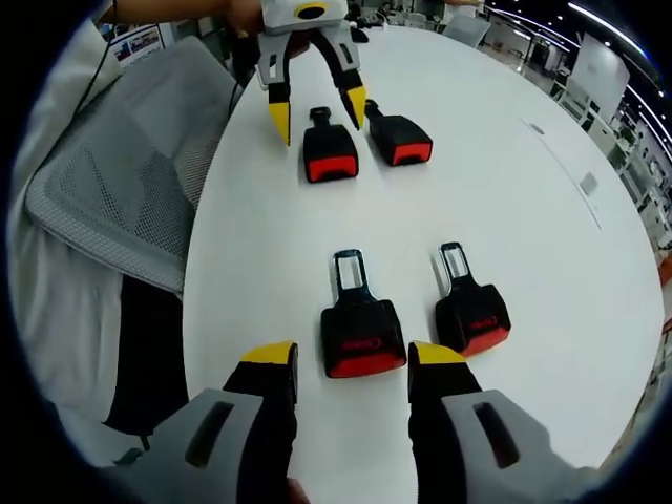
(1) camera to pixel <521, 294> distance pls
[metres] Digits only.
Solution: 0.156
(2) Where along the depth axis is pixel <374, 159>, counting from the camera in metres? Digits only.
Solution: 0.232
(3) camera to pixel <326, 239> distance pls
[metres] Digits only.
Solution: 0.185
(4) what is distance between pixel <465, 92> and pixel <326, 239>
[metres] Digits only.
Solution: 0.514
